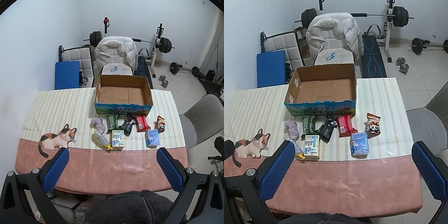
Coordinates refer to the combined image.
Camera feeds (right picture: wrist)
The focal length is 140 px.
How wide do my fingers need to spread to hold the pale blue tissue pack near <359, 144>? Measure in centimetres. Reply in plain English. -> The width across the pale blue tissue pack near <359, 144> works out to 7.8 centimeters.
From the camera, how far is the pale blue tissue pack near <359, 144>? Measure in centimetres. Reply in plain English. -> The depth of the pale blue tissue pack near <359, 144> is 55.8 centimeters.
